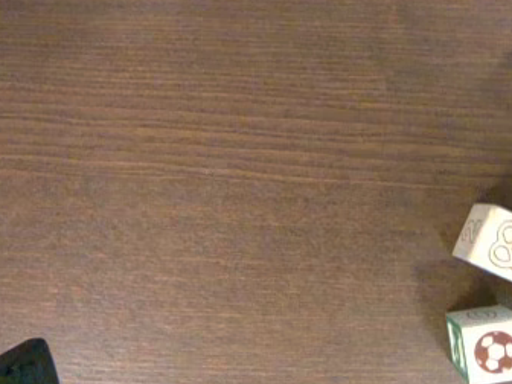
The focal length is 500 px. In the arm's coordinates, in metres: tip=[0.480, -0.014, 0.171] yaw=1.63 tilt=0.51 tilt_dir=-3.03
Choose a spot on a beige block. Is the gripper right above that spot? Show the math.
Beige block: pixel (499, 243)
Going straight down, the gripper lands at: (309, 267)
Offset right in the picture ≈ 0.092 m
Offset up in the picture ≈ 0.016 m
Picture right, in the arm's axes = (cos(yaw), sin(yaw)) = (cos(1.63), sin(1.63)) = (-0.059, 0.998)
Picture up, in the arm's axes = (-sin(yaw), cos(yaw)) = (-0.998, -0.059)
Move = offset right × picture right + offset up × picture up = 0.092 × (-0.059, 0.998) + 0.016 × (-0.998, -0.059) = (-0.021, 0.091) m
New position = tip + move = (0.480, -0.014) + (-0.021, 0.091) = (0.459, 0.077) m
Length of the move = √((-0.021)² + 0.091²) = 0.093 m
Lined up (within 0.02 m)? 0.093 ≥ 0.02, so no
